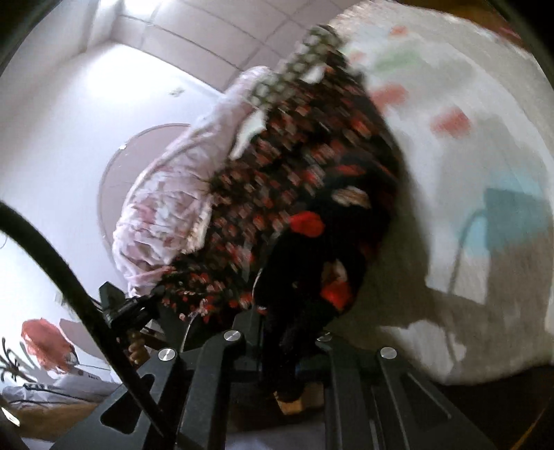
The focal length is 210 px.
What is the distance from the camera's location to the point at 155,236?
2.340 ft

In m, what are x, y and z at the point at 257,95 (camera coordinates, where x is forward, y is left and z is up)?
(0.609, 0.057, 0.487)

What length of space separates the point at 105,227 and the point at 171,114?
128.8 centimetres

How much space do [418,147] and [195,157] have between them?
2.458ft

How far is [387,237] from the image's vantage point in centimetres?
16.2

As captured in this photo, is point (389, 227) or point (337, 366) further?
point (389, 227)

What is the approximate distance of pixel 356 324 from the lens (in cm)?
15.4

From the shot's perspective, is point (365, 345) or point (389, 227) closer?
point (365, 345)

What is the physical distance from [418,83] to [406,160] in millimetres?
139

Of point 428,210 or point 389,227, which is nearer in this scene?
point 428,210

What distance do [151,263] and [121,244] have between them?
0.14 metres

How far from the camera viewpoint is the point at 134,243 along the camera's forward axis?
0.68 m

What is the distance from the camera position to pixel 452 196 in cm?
11.8

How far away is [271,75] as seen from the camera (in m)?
0.57

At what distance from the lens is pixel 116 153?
1.25m

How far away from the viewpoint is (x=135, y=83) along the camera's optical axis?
1.44 metres

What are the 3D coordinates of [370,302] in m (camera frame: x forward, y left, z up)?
(0.153, -0.077, -0.052)

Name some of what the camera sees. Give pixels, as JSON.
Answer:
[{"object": "quilt", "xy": [467, 145]}]
